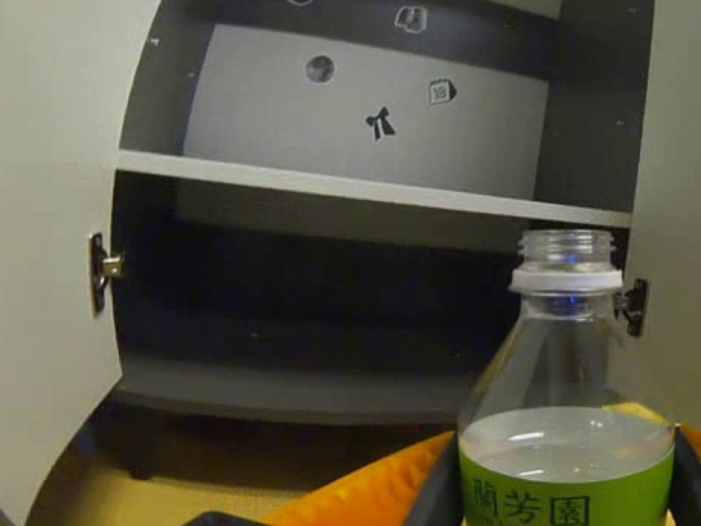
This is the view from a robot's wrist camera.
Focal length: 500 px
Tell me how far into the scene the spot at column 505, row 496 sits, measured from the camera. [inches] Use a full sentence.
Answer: The spot at column 505, row 496 is at a depth of 4.3 in.
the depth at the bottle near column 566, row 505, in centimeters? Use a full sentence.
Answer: From where the picture was taken, the bottle near column 566, row 505 is about 9.9 cm away.
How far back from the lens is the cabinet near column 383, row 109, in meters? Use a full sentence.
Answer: The cabinet near column 383, row 109 sits 0.643 m from the camera.
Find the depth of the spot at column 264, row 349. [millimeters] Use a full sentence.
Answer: From the viewpoint of this photo, the spot at column 264, row 349 is 538 mm away.
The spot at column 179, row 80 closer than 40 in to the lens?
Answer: yes
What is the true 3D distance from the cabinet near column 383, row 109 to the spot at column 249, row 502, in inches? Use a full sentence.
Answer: Going straight from the cabinet near column 383, row 109 to the spot at column 249, row 502 covers 22.3 in.
